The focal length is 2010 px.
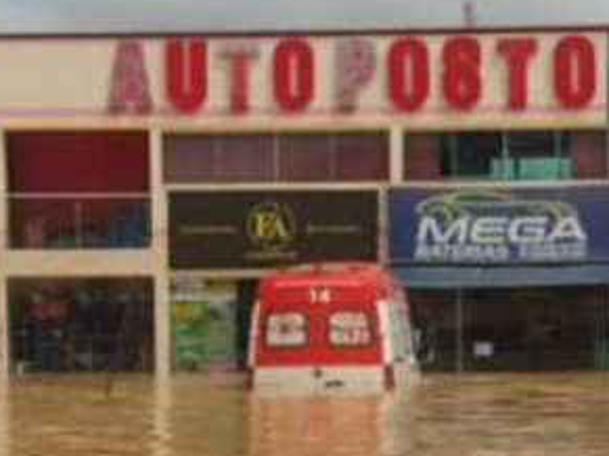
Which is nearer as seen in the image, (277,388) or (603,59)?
(277,388)

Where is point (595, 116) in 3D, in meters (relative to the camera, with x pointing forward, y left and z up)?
(43.24, -6.26, 2.41)

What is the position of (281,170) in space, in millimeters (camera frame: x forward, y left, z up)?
(43304, 496, 1239)

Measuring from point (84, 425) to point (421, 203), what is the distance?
64.7 ft

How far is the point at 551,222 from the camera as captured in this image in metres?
42.9

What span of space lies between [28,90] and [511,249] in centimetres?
1095

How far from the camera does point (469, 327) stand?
141 feet

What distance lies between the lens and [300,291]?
98.7ft

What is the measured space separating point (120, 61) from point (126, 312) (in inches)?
213

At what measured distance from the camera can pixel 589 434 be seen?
21.7 m

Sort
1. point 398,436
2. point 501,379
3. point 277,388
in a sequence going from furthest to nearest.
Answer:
point 501,379 > point 277,388 > point 398,436

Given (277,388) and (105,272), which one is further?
(105,272)

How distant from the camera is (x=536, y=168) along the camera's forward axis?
43.4 meters

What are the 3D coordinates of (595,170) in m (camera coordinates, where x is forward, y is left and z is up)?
(43.37, -6.29, 1.24)

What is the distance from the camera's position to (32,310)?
43209mm

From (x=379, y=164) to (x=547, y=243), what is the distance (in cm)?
398

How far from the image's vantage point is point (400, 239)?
4271 cm

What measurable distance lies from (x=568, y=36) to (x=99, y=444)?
24.9m

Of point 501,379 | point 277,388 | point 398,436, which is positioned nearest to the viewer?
point 398,436

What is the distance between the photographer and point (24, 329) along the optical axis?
43.1 metres

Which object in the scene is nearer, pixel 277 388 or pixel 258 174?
pixel 277 388

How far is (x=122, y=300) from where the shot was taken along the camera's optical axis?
4307cm

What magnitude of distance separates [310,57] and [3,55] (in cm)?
665
